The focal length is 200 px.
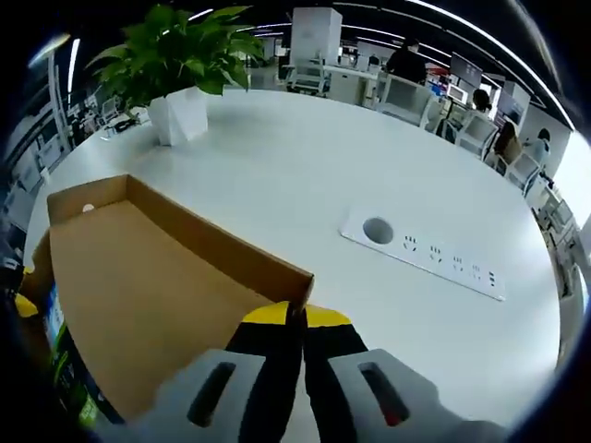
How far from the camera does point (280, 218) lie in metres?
0.23

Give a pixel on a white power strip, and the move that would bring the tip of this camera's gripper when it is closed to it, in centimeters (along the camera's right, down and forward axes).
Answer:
(425, 258), offset (15.0, -0.4, 7.4)

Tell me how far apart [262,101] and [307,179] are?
47.2 centimetres

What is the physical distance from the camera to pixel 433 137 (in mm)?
514

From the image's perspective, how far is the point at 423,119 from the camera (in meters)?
1.32

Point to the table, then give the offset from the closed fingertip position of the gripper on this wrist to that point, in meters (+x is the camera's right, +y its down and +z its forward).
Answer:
[277, 157], offset (-0.045, -0.162, 0.201)

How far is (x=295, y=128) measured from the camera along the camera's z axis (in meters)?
0.42

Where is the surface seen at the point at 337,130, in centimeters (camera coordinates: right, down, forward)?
(9.8, -21.1, 42.8)

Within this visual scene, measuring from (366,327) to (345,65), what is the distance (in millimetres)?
5471

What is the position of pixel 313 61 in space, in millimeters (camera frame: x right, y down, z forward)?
(250, -2340, 2200)

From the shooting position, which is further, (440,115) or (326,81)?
(326,81)

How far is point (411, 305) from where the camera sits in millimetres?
163

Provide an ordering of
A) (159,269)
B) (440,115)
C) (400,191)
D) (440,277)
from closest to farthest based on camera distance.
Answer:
(159,269)
(440,277)
(400,191)
(440,115)

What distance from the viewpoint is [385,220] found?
24.2 cm

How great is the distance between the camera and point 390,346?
136 millimetres

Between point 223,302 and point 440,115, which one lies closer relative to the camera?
point 223,302

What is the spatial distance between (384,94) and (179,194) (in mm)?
1806

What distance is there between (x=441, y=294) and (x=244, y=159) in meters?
0.36

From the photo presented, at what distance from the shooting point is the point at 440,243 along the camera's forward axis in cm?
21.8

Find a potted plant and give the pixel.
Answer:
(175, 65)
